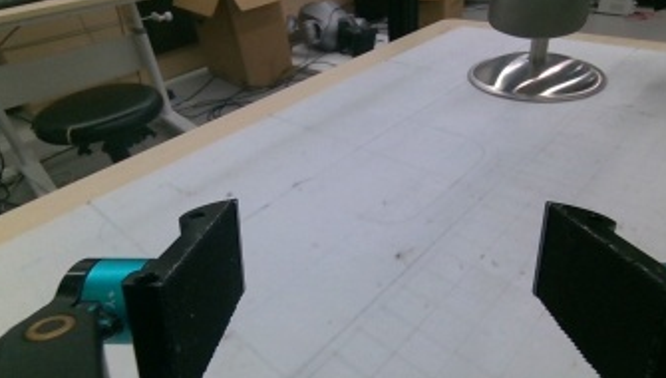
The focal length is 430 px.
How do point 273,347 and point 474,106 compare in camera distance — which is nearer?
point 273,347

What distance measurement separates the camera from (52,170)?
69.38 inches

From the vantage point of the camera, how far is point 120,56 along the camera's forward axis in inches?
70.74

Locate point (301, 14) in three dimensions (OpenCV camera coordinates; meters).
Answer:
(-0.187, -1.039, 2.630)

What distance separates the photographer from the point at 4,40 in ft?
5.805

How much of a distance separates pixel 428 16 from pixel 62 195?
256.9cm

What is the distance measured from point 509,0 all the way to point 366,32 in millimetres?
2140

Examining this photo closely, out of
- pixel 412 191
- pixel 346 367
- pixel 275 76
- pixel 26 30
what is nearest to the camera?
pixel 346 367

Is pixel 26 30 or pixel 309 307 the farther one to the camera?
pixel 26 30

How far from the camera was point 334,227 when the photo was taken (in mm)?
306

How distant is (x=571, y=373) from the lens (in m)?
0.197

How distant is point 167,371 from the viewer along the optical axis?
0.233 feet

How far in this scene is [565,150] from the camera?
36.0 centimetres

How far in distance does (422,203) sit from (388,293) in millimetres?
92

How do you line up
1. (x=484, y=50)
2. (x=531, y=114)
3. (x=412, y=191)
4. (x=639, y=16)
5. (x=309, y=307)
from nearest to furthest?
(x=309, y=307) → (x=412, y=191) → (x=531, y=114) → (x=484, y=50) → (x=639, y=16)

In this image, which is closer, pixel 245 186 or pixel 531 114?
pixel 245 186

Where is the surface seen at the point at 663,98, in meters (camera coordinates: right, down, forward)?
(0.332, -0.091, 0.422)

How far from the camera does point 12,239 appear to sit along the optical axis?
13.19 inches

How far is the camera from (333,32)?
2.530 metres

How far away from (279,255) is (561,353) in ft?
0.570

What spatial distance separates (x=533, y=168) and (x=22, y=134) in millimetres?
2028

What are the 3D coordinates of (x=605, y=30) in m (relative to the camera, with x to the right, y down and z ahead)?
(1.623, -0.941, 2.534)

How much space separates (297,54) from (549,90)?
2270 mm
